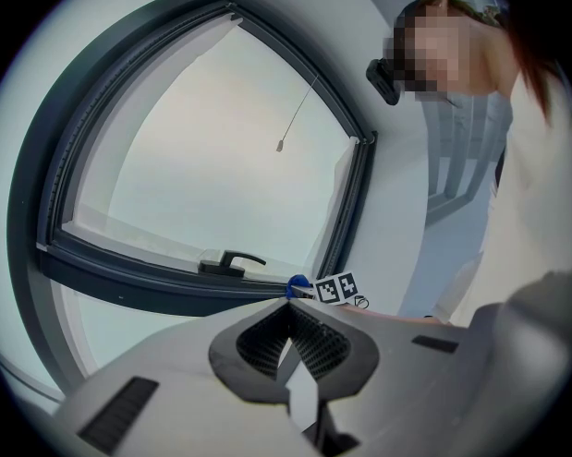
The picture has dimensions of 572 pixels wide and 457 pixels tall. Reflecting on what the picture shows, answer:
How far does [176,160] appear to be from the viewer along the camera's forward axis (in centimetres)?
24.1

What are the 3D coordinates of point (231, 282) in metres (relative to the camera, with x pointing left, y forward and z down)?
(0.131, 0.311, 0.129)

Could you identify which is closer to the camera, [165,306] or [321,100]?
[165,306]

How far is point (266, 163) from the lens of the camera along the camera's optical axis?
1.223 feet

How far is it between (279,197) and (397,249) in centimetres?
44.7

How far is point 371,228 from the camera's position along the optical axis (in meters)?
0.508

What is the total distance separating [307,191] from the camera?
1.585ft

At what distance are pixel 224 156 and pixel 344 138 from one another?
560 millimetres

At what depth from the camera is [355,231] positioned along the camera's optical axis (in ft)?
1.815

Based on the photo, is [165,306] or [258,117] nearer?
[165,306]

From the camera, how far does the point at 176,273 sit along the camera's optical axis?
231 millimetres

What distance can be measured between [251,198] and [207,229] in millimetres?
139

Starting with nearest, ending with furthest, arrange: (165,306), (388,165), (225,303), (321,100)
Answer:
(165,306) → (225,303) → (321,100) → (388,165)

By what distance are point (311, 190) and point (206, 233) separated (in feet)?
1.222

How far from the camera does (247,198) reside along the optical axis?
0.360 metres

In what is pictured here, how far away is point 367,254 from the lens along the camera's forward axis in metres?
0.491

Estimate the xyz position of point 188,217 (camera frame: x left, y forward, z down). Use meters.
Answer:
(0.223, 0.280, -0.025)
